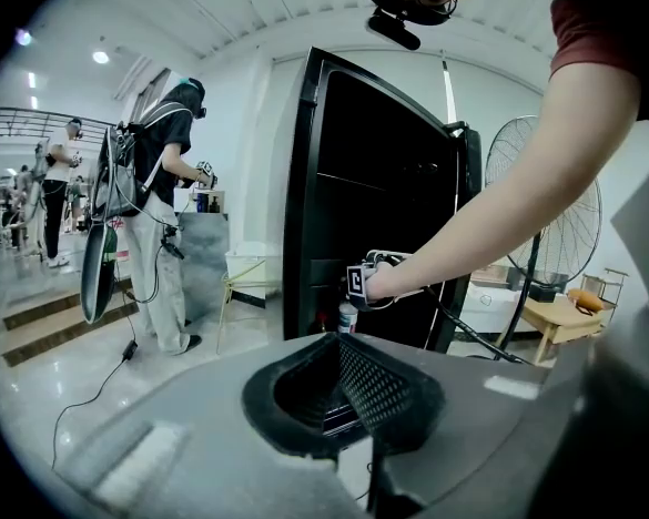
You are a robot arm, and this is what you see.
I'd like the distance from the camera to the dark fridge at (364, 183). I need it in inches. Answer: Roughly 13.0 in.
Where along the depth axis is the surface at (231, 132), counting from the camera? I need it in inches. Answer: Roughly 46.0 in.
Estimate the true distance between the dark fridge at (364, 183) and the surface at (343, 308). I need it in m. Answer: Roughly 0.370 m.
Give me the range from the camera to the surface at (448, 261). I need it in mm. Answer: Roughly 183 mm.
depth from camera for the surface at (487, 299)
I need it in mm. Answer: Roughly 882 mm.
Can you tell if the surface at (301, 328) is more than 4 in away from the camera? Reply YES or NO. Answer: YES.
